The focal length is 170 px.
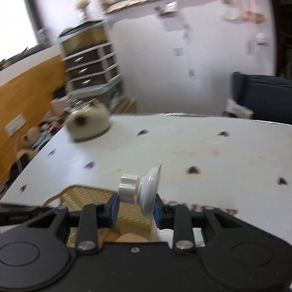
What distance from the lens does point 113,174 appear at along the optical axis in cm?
42.3

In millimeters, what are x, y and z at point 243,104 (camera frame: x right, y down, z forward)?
(440, -190, 645)

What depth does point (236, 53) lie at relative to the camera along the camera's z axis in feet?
2.752

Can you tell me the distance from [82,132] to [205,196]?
44.5 centimetres

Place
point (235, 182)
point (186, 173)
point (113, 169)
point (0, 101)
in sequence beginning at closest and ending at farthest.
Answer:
point (235, 182), point (186, 173), point (113, 169), point (0, 101)

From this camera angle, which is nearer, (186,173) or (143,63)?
(186,173)

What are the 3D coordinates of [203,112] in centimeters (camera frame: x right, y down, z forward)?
(44.5, -25.6, 120.9)

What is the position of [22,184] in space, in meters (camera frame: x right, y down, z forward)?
(-0.434, 0.129, 0.458)

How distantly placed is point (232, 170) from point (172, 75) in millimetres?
946

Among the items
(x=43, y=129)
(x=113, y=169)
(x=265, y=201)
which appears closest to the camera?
(x=265, y=201)

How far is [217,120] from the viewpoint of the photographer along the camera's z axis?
0.515 meters

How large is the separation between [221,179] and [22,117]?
1.287 m

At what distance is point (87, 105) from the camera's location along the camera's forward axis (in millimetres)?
557

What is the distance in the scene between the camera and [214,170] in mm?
368

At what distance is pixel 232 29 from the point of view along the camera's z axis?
2.449 ft

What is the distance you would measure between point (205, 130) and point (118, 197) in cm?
42.2

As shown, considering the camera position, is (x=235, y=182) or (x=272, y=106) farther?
(x=272, y=106)

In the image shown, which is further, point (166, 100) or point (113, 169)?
point (166, 100)

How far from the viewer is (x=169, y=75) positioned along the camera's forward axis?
1.126 metres

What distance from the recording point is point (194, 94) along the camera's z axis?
1143mm

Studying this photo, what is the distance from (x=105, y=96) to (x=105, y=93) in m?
0.021

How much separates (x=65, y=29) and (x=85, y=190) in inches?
47.82

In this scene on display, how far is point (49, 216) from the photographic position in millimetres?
75
